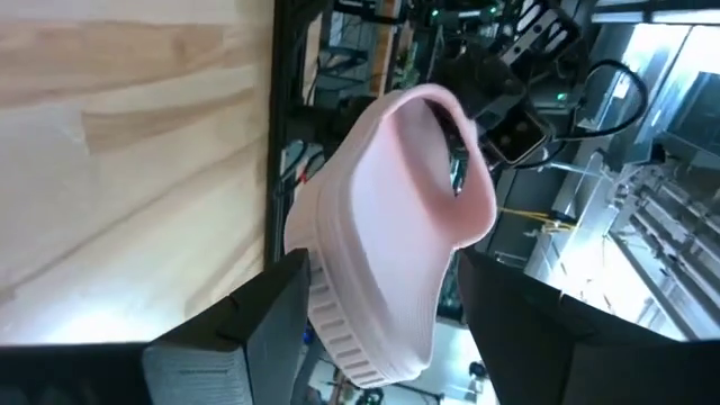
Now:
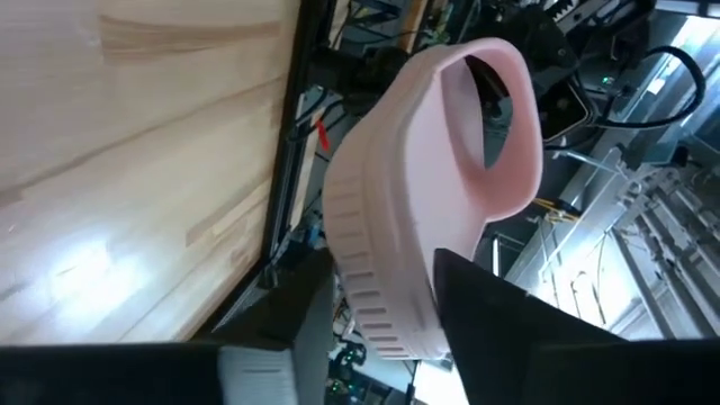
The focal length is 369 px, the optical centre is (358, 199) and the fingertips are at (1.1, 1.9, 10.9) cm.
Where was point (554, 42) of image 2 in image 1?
[499, 74]
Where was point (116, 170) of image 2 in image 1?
[109, 252]
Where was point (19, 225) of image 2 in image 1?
[15, 323]
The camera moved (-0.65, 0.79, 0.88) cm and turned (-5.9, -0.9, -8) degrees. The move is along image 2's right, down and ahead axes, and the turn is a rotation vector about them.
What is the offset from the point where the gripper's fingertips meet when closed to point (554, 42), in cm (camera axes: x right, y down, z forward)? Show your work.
In image 1: (499, 74)
Lens distortion: small, but the parallax is too slight for a reliable depth
Depth by eye: about 26.0 cm
Right of the camera: about 13.9 cm
Down from the camera: about -11.2 cm
From the fingertips = (right, down, depth) - fingertips = (13.9, -11.2, 26.0) - (1.1, 1.9, 10.9) = (12.8, -13.1, 15.1) cm
If I closed now, would that point be between the fingertips? no
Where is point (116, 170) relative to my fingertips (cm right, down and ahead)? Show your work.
In image 1: (109, 252)
Lens distortion: small
Without the rotation = (109, 252) rotated by (5.9, 0.9, 8) degrees = (116, 179)
Parallax in y = 179 - 170 = 9 px, too small to triangulate
Depth by eye: about 27.7 cm
Right of the camera: about -18.4 cm
Down from the camera: about -2.2 cm
From the fingertips = (right, down, depth) - fingertips = (-18.4, -2.2, 27.7) - (1.1, 1.9, 10.9) = (-19.5, -4.1, 16.8) cm
If I closed now, would that point be between the fingertips? no
